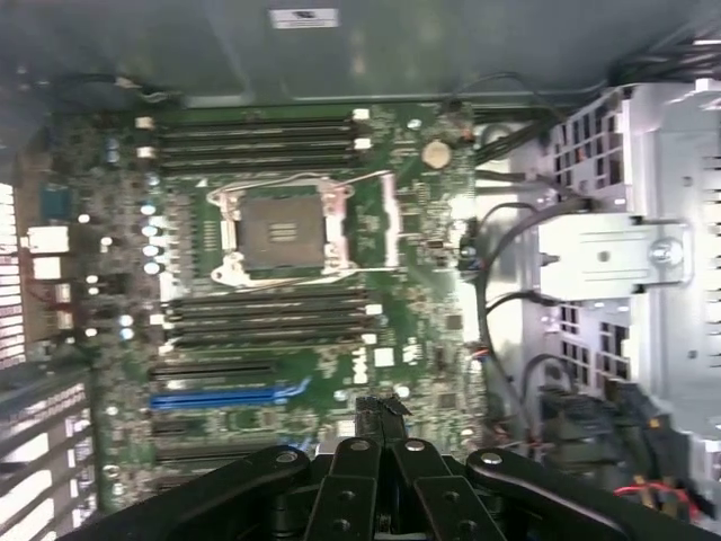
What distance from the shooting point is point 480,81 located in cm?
29.6

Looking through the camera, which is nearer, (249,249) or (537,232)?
(537,232)

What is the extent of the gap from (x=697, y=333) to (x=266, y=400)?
0.277m

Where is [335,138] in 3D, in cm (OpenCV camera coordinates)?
(-1.7, -9.8, 31.6)

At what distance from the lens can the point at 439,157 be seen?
1.048 feet

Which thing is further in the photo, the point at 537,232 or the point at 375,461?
the point at 537,232

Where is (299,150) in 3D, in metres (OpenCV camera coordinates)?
(-0.043, -0.089, 0.315)

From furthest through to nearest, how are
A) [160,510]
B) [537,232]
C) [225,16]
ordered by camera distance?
1. [537,232]
2. [225,16]
3. [160,510]

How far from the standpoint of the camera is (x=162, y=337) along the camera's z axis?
31.0cm

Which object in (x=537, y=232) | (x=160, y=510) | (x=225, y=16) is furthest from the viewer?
(x=537, y=232)

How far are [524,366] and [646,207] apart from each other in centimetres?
15.0

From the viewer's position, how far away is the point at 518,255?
13.59 inches

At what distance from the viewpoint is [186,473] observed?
1.046ft

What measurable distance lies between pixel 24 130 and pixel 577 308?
372mm

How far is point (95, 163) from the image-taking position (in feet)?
1.022

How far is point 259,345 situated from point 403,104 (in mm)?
203

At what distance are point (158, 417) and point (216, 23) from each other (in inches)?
10.21

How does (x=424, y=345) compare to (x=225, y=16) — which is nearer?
(x=225, y=16)

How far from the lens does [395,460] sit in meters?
0.101

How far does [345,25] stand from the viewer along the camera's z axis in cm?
21.8

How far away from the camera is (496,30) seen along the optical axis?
231mm

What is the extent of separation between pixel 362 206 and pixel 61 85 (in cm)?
20.0

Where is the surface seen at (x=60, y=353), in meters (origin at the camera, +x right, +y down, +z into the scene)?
(-0.206, 0.053, 0.301)
